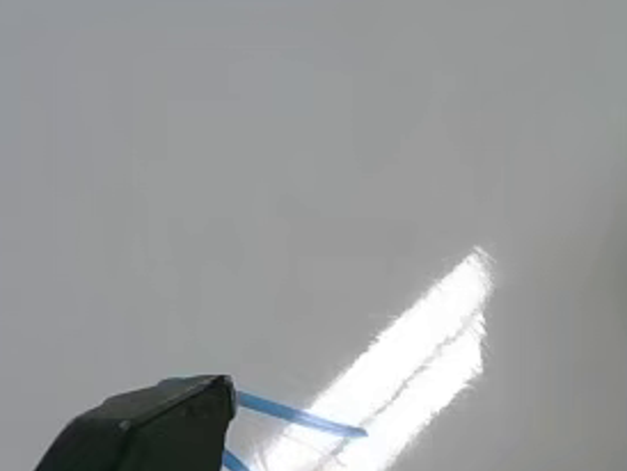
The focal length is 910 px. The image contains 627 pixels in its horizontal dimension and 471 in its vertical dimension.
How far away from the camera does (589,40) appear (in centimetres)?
22.8

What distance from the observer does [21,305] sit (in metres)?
0.17

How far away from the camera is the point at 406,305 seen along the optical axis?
17.5cm

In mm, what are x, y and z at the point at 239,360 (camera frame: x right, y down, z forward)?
(-13, 22, 164)

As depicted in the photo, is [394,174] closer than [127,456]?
No

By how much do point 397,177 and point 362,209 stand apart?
0.040ft

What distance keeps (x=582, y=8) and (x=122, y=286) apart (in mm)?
141

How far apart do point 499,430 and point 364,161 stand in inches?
2.58

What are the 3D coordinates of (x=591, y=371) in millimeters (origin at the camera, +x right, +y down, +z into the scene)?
(55, 27, 171)

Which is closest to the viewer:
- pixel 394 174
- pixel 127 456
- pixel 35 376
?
pixel 127 456

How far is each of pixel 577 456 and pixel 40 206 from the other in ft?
0.36

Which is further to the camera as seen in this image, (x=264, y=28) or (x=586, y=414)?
(x=264, y=28)

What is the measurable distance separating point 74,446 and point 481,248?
0.404 feet

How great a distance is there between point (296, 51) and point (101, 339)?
0.272 feet

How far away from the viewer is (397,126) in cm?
20.2

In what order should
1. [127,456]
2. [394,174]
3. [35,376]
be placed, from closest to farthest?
[127,456] < [35,376] < [394,174]

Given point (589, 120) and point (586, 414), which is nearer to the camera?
point (586, 414)

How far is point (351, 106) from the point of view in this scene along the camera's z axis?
0.667 ft

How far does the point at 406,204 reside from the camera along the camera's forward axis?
0.19 m

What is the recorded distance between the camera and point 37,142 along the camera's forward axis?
186 millimetres

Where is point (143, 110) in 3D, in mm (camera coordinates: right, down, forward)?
(-34, -25, 194)

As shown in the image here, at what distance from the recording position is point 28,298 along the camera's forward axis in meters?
0.17

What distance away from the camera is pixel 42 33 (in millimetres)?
202
